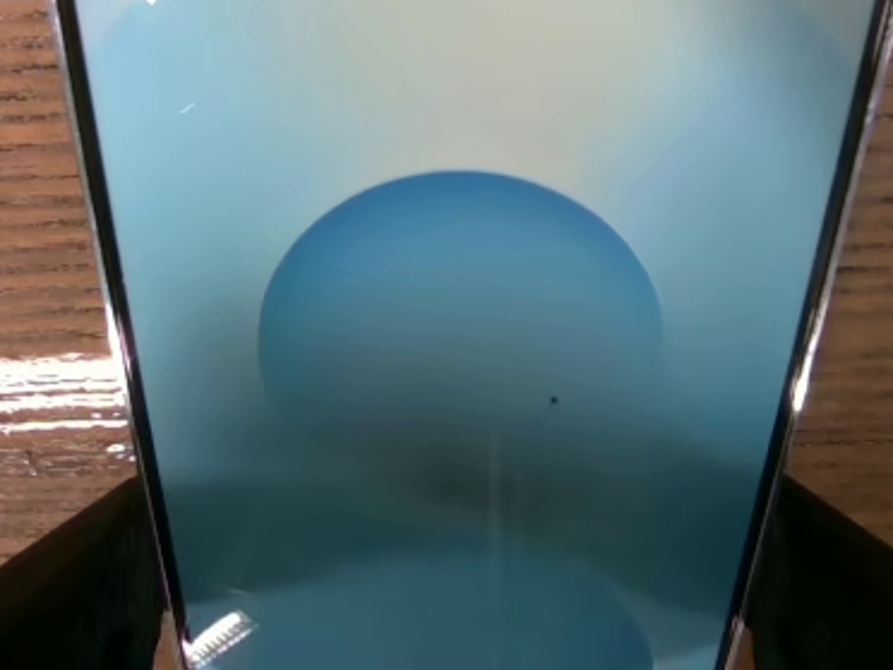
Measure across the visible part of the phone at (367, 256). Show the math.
Actual size ≈ 7.2 cm
Edge pixels: (99, 256), (834, 256)
Apparent size = 834 − 99 = 735 px
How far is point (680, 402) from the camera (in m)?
0.082
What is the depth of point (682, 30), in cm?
6.7
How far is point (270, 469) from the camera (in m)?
0.085
